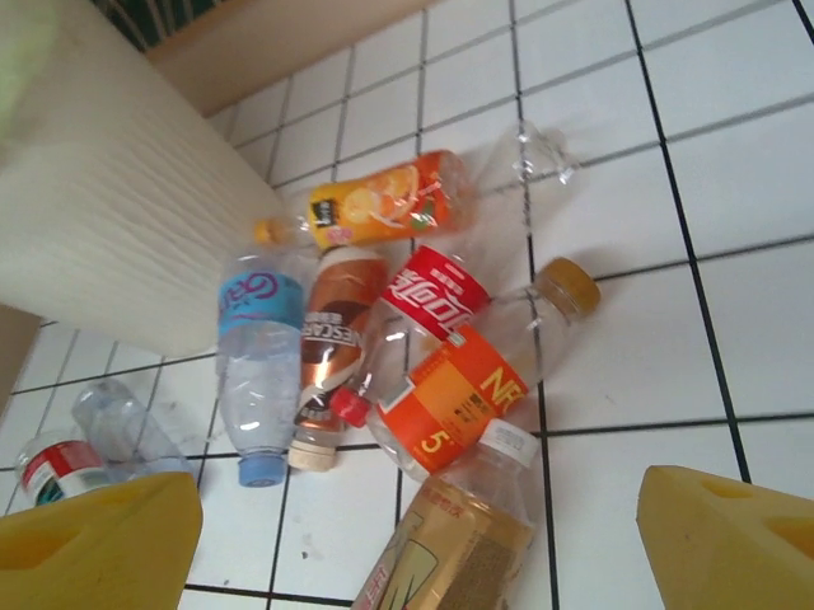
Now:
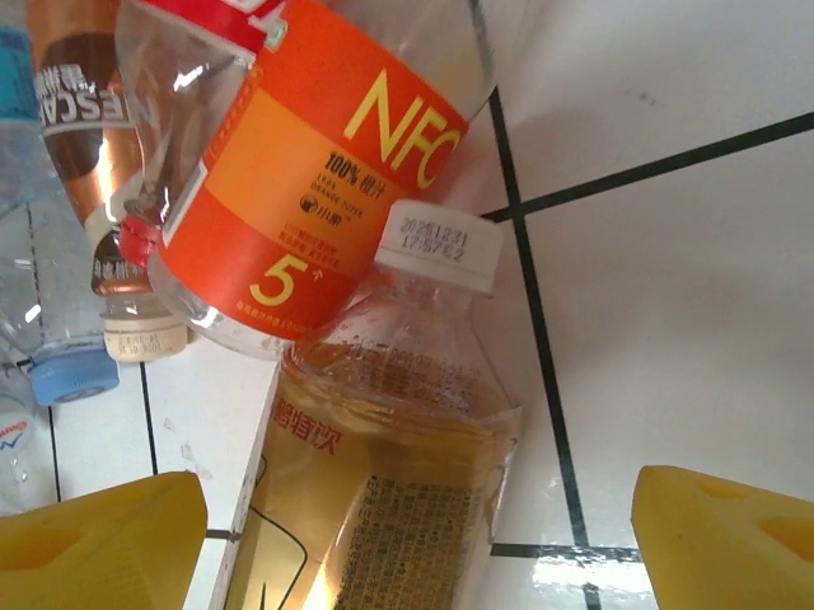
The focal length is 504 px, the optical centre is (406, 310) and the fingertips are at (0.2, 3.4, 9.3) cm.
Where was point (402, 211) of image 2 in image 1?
[497, 423]
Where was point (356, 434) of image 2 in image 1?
[471, 511]
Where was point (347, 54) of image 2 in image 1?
[488, 355]
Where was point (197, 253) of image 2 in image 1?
[401, 419]
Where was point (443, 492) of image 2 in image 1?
[501, 548]
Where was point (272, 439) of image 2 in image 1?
[428, 508]
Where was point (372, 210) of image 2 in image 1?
[482, 419]
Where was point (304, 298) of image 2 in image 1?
[442, 452]
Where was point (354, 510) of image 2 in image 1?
[464, 544]
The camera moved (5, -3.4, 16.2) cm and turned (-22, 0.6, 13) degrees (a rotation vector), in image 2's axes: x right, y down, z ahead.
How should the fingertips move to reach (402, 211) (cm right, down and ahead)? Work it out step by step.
Match in image 1: (497, 423)
Lens distortion: small
Corrected for the turn = (497, 423) rotated by (22, -0.6, -13) degrees = (492, 206)
Parallax in x = 492 − 402 = 90 px
Pixels from centre = 492 − 406 = 86 px
Depth = (focal length × move right − pixels from centre × move ahead) ÷ parallax = (504 × 5 − 86 × 16.2) ÷ 90 = (2520 − 1393.2) ÷ 90 = 1126.8 ÷ 90 = 12.5 cm
Right of the camera = (x − centre x) × depth ÷ focal length = (402 − 406) × 12.5 ÷ 504 = -0.1 cm
Down from the camera = (y − centre y) × depth ÷ focal length = (211 − 310) × 12.5 ÷ 504 = -2.5 cm
From the fingertips = (right, down, depth) − fingertips = (-0.1, -2.5, 12.5) − (0.2, 3.4, 9.3) = (-0.3, -5.9, 3.2) cm
Between the fingers? no
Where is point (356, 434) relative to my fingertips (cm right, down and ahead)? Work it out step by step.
Match in image 1: (471, 511)
Lens distortion: small
Corrected for the turn = (471, 511) rotated by (22, -0.6, -13) degrees = (481, 292)
Parallax in y = 292 − 434 = -142 px
Pixels from centre = 292 − 310 = -18 px
Depth = (focal length × move down − pixels from centre × move ahead) ÷ parallax = (504 × (-3.4) − (-18) × 16.2) ÷ (-142) = (-1713.6 − (-291.6)) ÷ (-142) = -1422 ÷ (-142) = 10.0 cm
Right of the camera = (x − centre x) × depth ÷ focal length = (356 − 406) × 10.0 ÷ 504 = -1.0 cm
Down from the camera = (y − centre y) × depth ÷ focal length = (434 − 310) × 10.0 ÷ 504 = 2.5 cm
From the fingertips = (right, down, depth) − fingertips = (-1.0, 2.5, 10.0) − (0.2, 3.4, 9.3) = (-1.2, -0.9, 0.7) cm
Between the fingers? maybe
